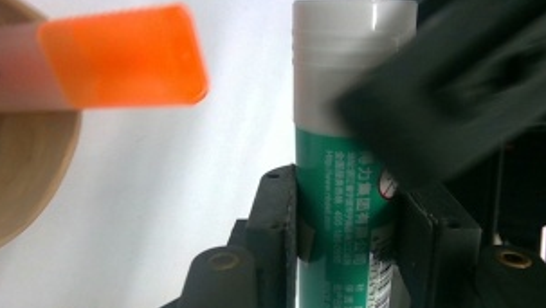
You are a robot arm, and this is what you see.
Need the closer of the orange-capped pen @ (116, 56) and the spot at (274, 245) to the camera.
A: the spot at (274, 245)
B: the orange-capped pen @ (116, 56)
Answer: A
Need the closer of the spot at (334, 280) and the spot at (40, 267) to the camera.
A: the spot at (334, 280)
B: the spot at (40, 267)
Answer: A
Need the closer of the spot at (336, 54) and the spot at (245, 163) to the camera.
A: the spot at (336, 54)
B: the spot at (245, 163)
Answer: A
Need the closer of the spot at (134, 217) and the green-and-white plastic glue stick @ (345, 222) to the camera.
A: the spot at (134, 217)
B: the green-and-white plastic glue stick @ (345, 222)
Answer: B
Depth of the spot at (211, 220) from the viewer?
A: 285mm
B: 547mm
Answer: A
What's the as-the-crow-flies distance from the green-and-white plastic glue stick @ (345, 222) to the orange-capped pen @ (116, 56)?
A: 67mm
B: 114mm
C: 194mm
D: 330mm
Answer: A
